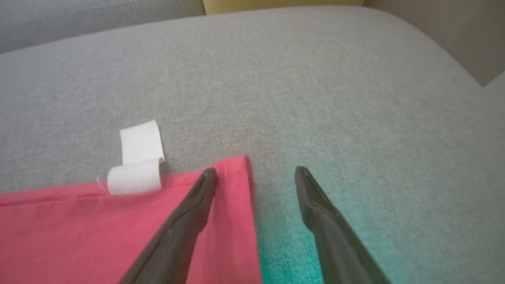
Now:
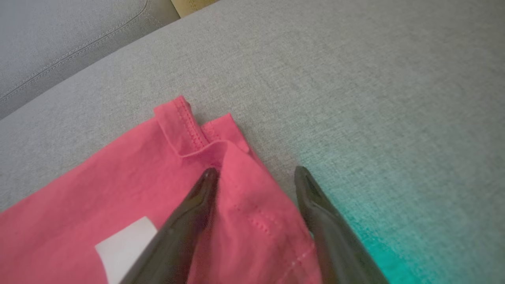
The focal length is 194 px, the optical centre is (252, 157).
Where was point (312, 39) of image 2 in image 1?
[317, 77]
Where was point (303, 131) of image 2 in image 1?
[292, 151]
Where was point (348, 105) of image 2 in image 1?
[330, 140]
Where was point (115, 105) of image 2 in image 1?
[131, 80]
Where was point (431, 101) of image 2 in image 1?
[392, 154]
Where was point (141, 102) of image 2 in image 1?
[157, 85]
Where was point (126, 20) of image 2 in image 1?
out of view
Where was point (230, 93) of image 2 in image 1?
[239, 102]
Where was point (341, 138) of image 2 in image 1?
[318, 164]
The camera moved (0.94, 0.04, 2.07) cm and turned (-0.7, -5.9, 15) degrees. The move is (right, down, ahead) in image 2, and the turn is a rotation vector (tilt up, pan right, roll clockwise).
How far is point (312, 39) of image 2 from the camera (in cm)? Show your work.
Match in image 1: (317, 77)
Lens distortion: small
With the camera's turn undone = (317, 77) rotated by (0.7, 5.9, -15) degrees = (316, 54)
Shift in y = 54 - 39 = 15 px
Pixels from centre = 54 - 157 = -103 px
Depth = (focal length × move down - pixels from centre × move ahead) / shift = (194 × 0.04 - (-103) × 2.07) / 15 = (7.76 - (-213.21)) / 15 = 220.97 / 15 = 14.7 cm
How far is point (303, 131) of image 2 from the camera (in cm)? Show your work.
Match in image 1: (292, 151)
Lens distortion: small
With the camera's turn undone = (292, 151) rotated by (0.7, 5.9, -15) degrees = (310, 135)
Shift in x = 310 - 303 = 7 px, too small to triangulate
Estimated depth ≈ 10.8 cm
